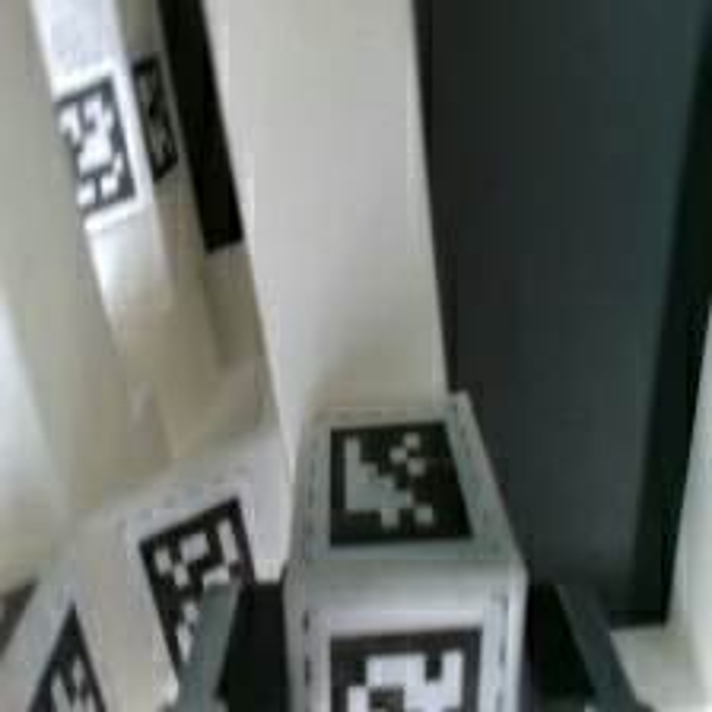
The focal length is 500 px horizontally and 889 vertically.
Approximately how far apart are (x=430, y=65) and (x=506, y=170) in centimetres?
3.6

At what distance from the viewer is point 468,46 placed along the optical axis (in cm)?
17.4

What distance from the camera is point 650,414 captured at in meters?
0.208

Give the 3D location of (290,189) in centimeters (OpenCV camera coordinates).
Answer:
(-1.2, -1.6, 8.8)

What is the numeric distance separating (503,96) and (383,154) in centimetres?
10.7

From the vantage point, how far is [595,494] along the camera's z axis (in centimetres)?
21.5

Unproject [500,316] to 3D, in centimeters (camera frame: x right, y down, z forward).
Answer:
(5.4, -0.7, 19.6)

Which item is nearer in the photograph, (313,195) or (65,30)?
(313,195)

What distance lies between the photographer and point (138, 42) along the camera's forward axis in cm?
15.9

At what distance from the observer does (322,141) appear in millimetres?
87

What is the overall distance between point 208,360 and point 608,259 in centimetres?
15.3

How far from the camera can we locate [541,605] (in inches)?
2.92

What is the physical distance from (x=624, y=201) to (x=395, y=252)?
13.6 centimetres

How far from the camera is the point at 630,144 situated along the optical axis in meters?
0.184

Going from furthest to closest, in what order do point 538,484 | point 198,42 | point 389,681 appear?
point 538,484 > point 198,42 > point 389,681

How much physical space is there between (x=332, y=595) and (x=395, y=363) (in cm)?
3.8

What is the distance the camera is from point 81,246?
0.372ft

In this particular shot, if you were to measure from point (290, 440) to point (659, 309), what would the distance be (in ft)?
0.547

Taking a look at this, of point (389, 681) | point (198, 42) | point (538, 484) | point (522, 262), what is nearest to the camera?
point (389, 681)

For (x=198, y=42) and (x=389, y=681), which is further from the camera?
(x=198, y=42)

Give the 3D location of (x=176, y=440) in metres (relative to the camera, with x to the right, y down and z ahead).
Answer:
(-0.061, 0.017, 0.166)

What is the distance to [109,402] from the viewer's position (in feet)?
0.377
